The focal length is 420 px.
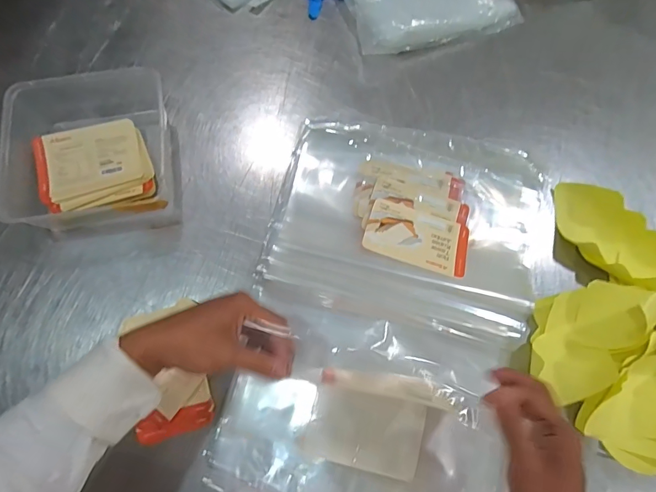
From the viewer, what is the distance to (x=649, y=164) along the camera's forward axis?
59.9cm

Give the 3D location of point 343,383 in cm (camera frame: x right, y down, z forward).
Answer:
(1.8, 16.0, 48.8)

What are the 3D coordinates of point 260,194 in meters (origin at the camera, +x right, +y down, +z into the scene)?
(-0.092, -0.069, 0.567)

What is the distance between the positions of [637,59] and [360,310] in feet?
1.945

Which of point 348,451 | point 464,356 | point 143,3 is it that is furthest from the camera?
point 143,3

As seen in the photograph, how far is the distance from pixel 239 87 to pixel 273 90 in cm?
5.2

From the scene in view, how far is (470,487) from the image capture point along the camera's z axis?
0.461 metres

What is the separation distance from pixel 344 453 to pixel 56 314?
0.384 metres

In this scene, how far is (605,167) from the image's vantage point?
1.956ft

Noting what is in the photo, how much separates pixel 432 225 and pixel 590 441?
12.15 inches

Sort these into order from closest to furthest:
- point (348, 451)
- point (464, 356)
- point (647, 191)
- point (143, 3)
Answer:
1. point (348, 451)
2. point (464, 356)
3. point (647, 191)
4. point (143, 3)

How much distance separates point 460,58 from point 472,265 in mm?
349

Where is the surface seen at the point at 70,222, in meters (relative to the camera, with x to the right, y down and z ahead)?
(-0.329, -0.030, 0.534)

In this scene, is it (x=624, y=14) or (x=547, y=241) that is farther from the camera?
(x=624, y=14)

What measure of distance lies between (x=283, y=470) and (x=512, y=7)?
72.4 cm

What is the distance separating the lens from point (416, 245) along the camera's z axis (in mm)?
520

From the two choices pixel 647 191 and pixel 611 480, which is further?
pixel 647 191

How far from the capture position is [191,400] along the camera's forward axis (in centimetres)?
47.9

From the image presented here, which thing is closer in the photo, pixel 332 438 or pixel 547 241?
pixel 332 438

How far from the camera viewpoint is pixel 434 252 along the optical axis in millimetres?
516

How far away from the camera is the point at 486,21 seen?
2.099 ft

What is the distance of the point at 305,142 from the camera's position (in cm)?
57.8

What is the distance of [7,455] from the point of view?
0.967ft
